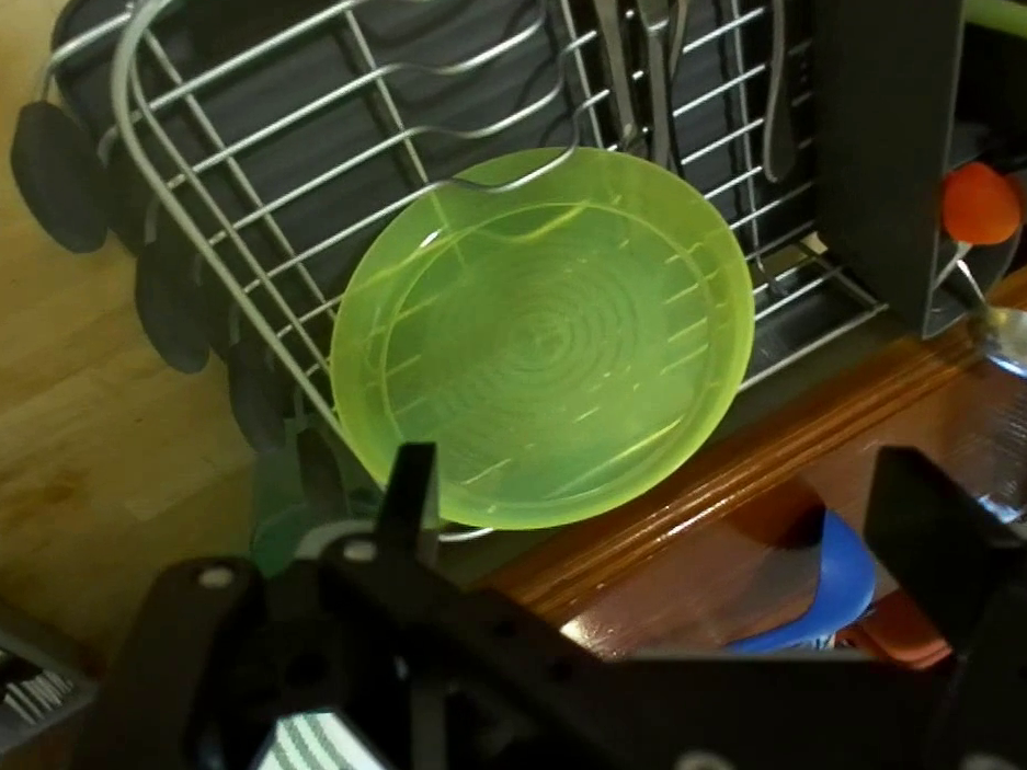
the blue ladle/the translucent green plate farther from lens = the blue ladle
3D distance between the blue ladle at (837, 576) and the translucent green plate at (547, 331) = 0.27 m
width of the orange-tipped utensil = 0.04 m
